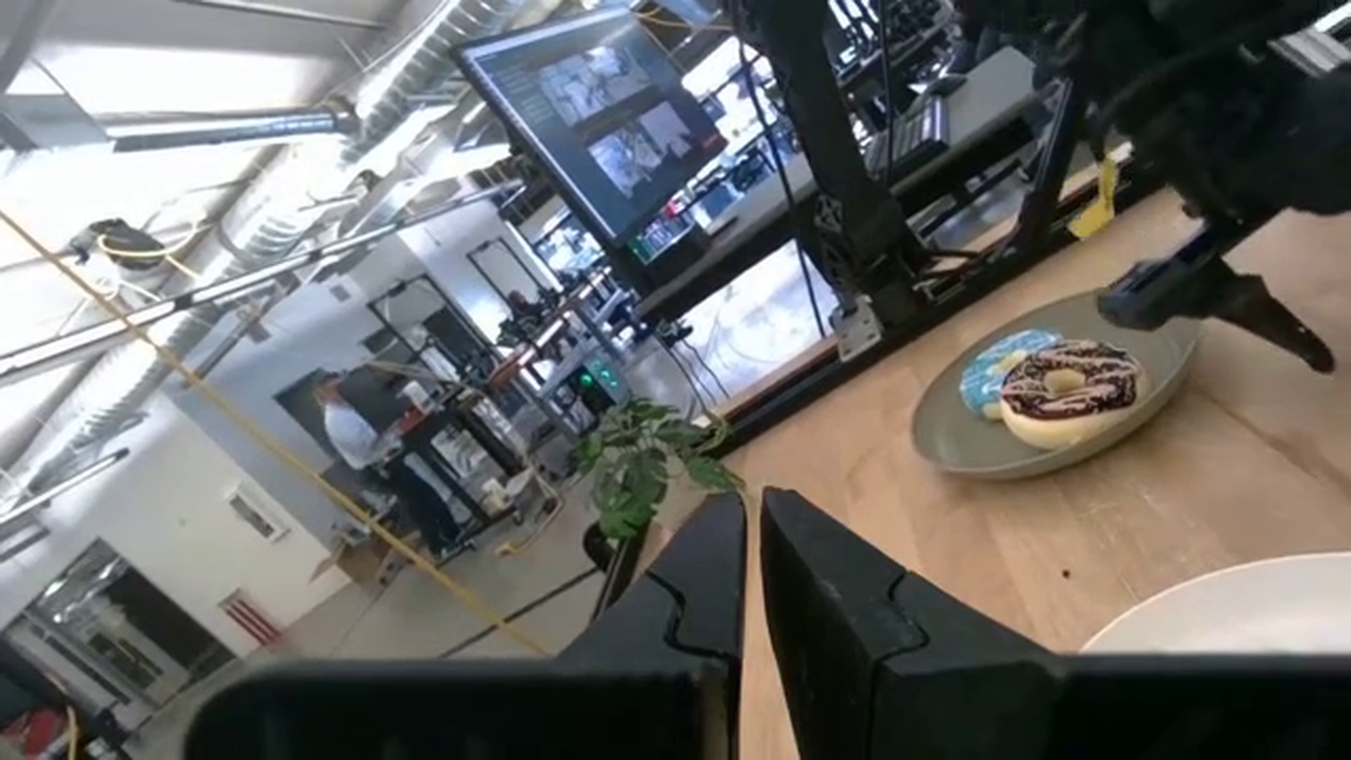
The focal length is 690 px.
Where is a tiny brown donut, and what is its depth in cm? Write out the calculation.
Position in the image: (1077, 387)
Opposite edges: (1006, 420), (1135, 361)
Size in the image = √((1135 − 1006)² + (420 − 361)²) = 142 px
Real size ≈ 8.3 cm
Depth = focal length × real size ÷ size in the image = 690 × 8.3 ÷ 142 = 40.3 cm
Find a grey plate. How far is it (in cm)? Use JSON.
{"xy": [967, 444], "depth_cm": 48.3}
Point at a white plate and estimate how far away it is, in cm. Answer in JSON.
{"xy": [1269, 604], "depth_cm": 26.3}
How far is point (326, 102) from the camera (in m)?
4.07
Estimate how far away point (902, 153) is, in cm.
104.2
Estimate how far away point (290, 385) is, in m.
4.88
